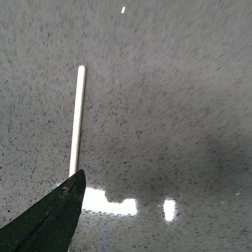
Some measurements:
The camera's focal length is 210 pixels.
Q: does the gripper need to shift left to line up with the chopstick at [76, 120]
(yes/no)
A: yes
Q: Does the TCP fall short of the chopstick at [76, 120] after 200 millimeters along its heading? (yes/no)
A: no
